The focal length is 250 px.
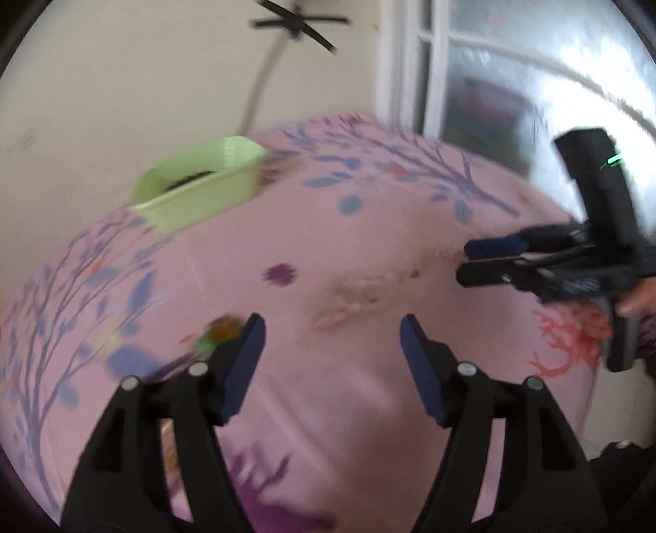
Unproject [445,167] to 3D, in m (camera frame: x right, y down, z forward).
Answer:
(0.175, -0.141, 0.341)

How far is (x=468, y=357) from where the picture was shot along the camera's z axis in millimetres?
143

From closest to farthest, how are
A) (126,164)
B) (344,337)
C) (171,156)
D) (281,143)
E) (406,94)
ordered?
(344,337) → (126,164) → (171,156) → (281,143) → (406,94)

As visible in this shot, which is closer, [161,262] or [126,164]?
[161,262]

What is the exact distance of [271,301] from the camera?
18.2 centimetres

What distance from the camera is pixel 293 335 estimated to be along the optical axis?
16.2 cm

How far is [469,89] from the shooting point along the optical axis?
0.399m

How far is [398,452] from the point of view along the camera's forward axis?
4.17 inches

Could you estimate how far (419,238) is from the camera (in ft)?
0.743

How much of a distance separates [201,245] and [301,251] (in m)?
0.105

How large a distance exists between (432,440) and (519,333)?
10.9cm

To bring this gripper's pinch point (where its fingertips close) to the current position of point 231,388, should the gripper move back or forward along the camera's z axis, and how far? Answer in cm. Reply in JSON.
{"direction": "back", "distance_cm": 6.0}

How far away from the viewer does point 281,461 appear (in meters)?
0.103

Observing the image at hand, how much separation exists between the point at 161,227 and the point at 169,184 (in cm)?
13.2

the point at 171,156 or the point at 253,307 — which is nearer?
the point at 253,307

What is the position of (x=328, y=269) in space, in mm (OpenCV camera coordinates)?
(-2, 7, 203)

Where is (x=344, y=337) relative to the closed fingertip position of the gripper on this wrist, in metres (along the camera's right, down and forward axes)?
(0.009, 0.016, 0.030)

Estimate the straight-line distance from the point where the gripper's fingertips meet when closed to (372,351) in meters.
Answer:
0.042

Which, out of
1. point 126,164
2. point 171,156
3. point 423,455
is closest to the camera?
point 423,455

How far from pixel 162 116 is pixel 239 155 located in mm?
154

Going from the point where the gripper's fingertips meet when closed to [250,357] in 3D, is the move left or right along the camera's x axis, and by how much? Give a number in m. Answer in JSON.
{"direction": "left", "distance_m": 0.032}

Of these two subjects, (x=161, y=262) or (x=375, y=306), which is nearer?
(x=375, y=306)

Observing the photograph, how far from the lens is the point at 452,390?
0.066 metres

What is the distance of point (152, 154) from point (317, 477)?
452mm

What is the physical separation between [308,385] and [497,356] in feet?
0.432

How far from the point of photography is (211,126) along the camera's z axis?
35.3 centimetres

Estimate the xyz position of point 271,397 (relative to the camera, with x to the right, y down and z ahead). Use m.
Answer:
(-0.036, 0.082, 0.131)
